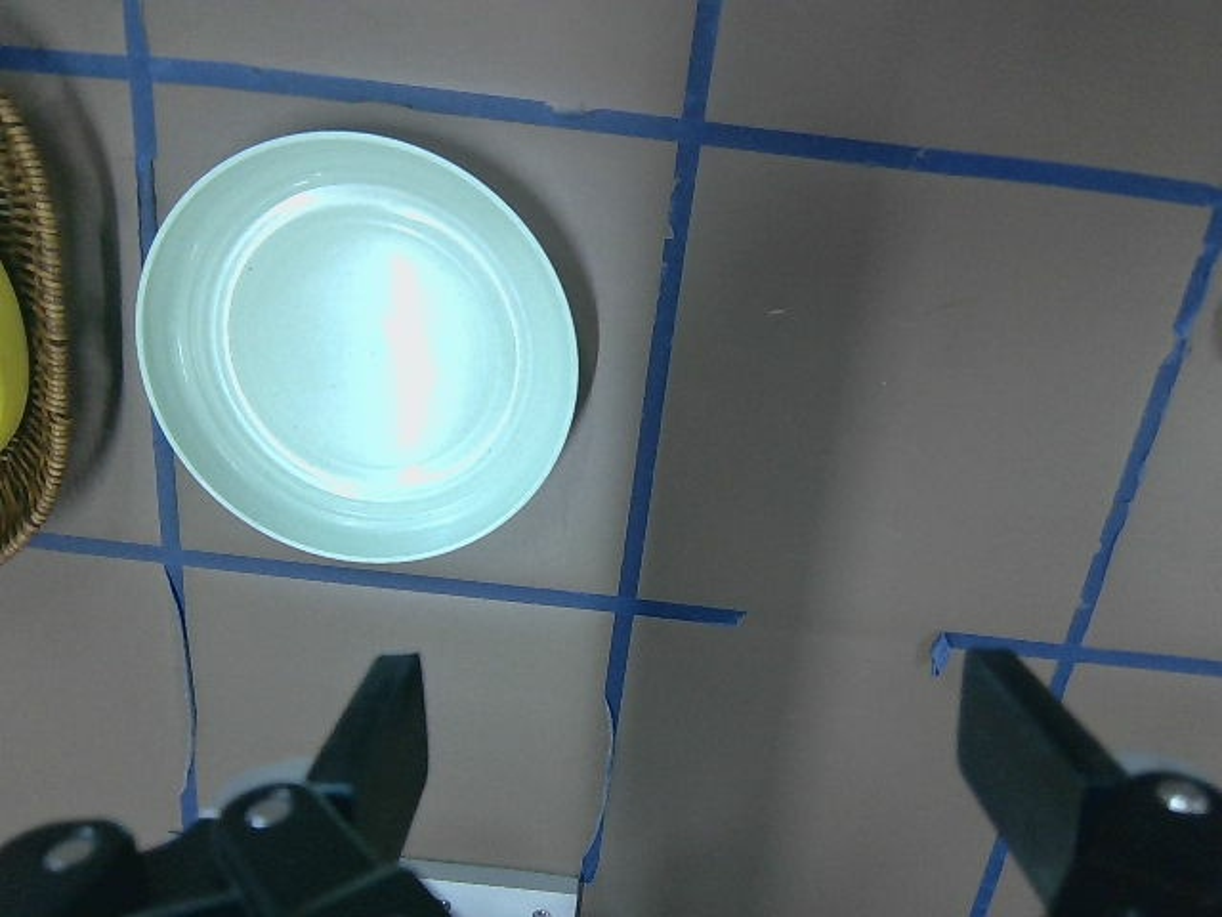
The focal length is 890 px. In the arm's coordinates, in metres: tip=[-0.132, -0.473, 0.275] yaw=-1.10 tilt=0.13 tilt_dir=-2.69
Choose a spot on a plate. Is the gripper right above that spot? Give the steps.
Plate: at (358, 344)
Where the gripper would land: (663, 342)
Gap right in the image ≈ -0.141 m
Gap up in the image ≈ 0.003 m
Image right, in the arm's axes = (cos(yaw), sin(yaw)) = (cos(-1.10), sin(-1.10)) = (0.454, -0.891)
Image up, in the arm's axes = (-sin(yaw), cos(yaw)) = (0.891, 0.454)
Move = gap right · image right + gap up · image up = -0.141 · (0.454, -0.891) + 0.003 · (0.891, 0.454) = (-0.061, 0.127) m
Goal = tip + move = (-0.132, -0.473) + (-0.061, 0.127) = (-0.193, -0.346) m
Distance to move = √((-0.061)² + 0.127²) = 0.141 m
Lined up (within 0.02 m)? 0.141 ≥ 0.02, so no
